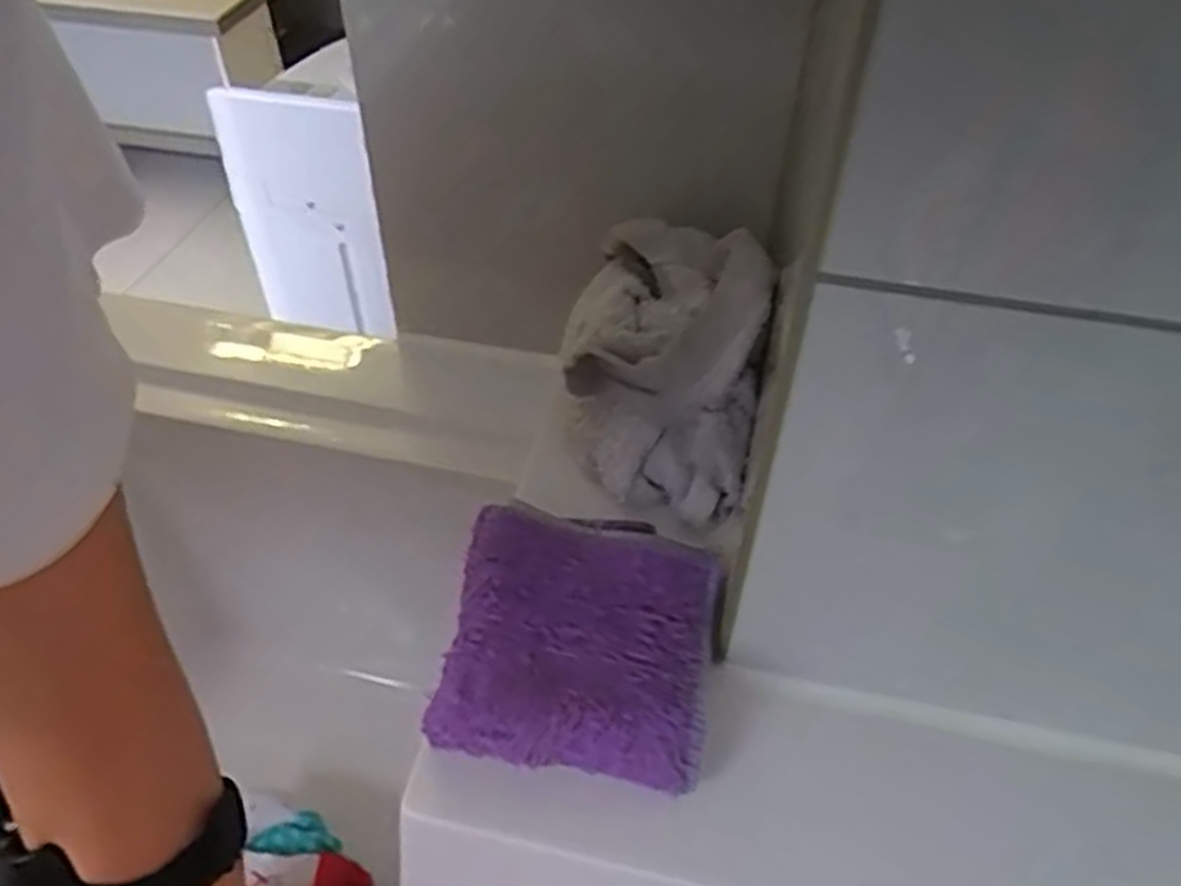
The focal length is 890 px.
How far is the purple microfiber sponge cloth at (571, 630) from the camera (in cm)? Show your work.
Endpoints: (458, 609), (710, 664)
Real span ≈ 9.5 cm
Span in the image = √((710 − 458)² + (664 − 609)²) = 258 px
Depth = focal length × real span ÷ span in the image = 890 × 9.5 ÷ 258 = 32.8 cm
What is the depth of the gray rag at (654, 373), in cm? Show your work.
Endpoints: (683, 226), (640, 511)
Real span ≈ 12.6 cm
Span in the image = √((683 − 640)² + (511 − 226)²) = 288 px
Depth = focal length × real span ÷ span in the image = 890 × 12.6 ÷ 288 = 38.9 cm
